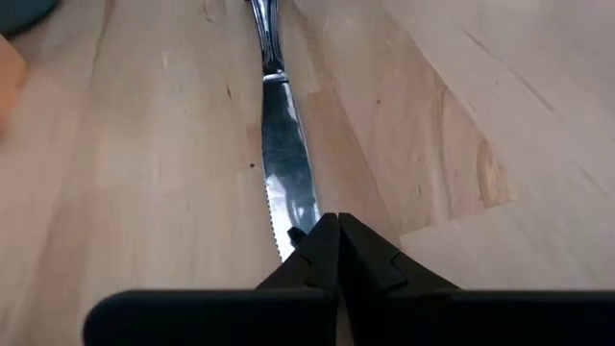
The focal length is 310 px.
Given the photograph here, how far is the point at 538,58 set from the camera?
10.6 centimetres

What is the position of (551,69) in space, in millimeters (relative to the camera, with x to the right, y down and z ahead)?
(81, -36, 103)

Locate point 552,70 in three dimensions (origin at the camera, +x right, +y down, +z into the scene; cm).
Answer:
(8.1, -3.5, 10.3)

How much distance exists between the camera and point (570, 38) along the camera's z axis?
0.352 ft

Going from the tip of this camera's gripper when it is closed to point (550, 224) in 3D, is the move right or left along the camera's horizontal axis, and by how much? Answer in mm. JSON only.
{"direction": "right", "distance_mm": 54}

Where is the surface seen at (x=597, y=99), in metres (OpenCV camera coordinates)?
(0.089, -0.024, 0.096)

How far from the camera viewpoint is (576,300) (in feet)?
0.113

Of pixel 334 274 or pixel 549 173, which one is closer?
pixel 334 274

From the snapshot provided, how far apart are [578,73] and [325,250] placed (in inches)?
4.01

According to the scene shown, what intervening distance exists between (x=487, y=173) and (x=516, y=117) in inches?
0.89

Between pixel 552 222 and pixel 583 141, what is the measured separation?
29 millimetres

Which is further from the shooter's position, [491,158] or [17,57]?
[17,57]

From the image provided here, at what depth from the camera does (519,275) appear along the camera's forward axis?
7.8cm

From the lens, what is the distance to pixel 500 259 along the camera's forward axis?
0.081 m

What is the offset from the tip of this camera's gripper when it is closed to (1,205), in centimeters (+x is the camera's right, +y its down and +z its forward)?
(-12.9, -0.8, 0.9)

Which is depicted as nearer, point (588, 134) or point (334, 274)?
point (334, 274)

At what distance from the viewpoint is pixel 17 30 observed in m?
0.172

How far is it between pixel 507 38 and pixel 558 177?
0.185 ft

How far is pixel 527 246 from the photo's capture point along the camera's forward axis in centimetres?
8.1

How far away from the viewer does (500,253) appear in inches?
3.22

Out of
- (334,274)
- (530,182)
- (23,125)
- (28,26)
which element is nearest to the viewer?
(334,274)

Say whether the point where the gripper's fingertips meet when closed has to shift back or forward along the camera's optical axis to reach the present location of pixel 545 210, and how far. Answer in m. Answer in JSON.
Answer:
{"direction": "back", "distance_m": 0.025}

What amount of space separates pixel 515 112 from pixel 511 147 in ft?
0.043

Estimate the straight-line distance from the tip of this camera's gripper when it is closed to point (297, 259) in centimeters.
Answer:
4.1

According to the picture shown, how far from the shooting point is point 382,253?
73mm

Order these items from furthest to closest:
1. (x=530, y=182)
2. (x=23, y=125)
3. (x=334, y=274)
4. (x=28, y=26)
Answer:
(x=28, y=26), (x=23, y=125), (x=530, y=182), (x=334, y=274)
